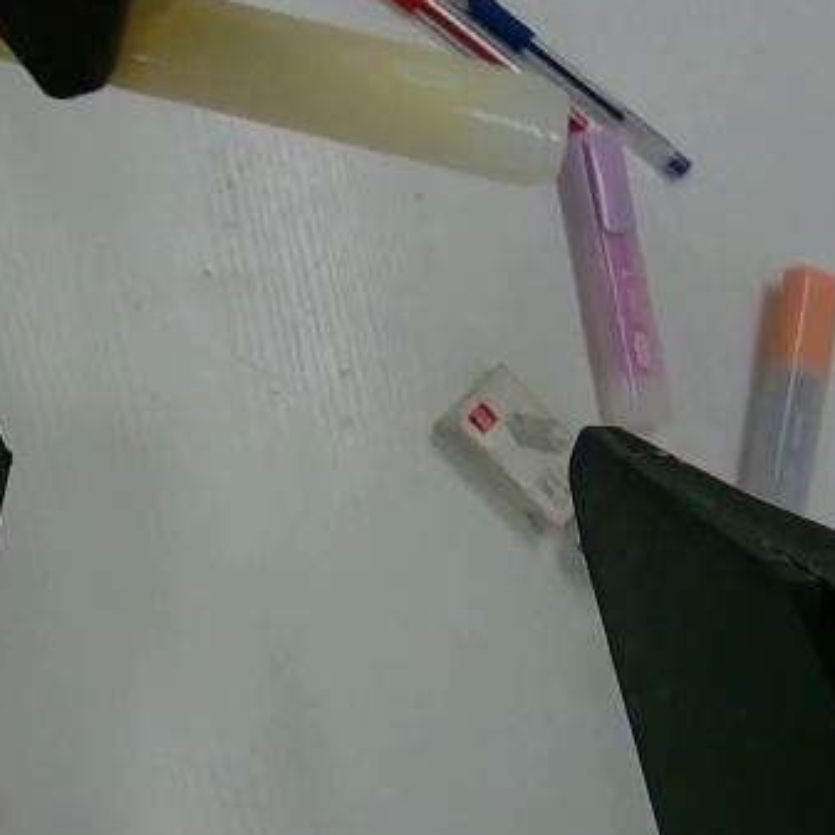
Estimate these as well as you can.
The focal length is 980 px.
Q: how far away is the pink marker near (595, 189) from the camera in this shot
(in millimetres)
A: 378 millimeters
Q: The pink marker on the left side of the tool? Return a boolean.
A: False
